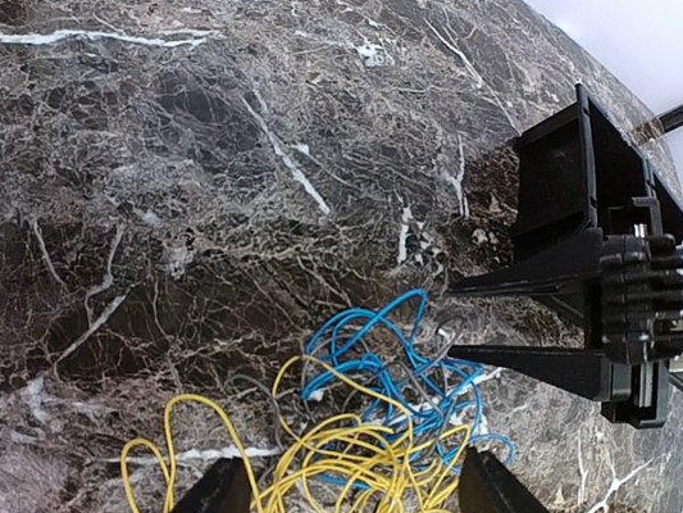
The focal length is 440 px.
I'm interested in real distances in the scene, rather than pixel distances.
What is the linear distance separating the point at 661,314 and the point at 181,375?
21.0cm

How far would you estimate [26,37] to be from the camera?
0.18 metres

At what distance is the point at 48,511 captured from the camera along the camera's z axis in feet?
0.46

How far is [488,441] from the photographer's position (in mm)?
267

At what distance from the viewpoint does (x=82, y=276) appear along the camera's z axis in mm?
178

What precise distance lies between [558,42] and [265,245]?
519 millimetres

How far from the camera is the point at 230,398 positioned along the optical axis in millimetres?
198

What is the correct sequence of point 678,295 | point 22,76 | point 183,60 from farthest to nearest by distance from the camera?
point 183,60 → point 22,76 → point 678,295

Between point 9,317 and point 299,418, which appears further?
point 299,418

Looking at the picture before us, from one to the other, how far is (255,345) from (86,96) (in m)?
0.16

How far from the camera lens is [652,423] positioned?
0.491 ft

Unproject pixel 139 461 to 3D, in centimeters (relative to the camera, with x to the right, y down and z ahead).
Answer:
(-9.1, 9.2, 16.9)

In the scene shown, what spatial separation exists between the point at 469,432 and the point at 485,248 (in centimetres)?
13.1

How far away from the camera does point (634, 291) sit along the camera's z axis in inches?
5.90

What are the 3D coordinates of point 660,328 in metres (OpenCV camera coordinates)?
(0.131, 0.031, 0.147)

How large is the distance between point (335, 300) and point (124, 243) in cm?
11.4

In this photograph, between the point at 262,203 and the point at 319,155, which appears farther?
the point at 319,155

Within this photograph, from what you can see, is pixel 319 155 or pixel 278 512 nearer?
pixel 278 512

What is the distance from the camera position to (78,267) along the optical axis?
0.18 metres

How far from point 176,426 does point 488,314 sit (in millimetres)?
214

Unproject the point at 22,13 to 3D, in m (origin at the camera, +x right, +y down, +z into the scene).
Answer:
(-0.189, -0.141, 0.183)

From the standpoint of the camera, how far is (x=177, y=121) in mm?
219

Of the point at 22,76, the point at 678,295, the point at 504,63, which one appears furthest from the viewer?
the point at 504,63
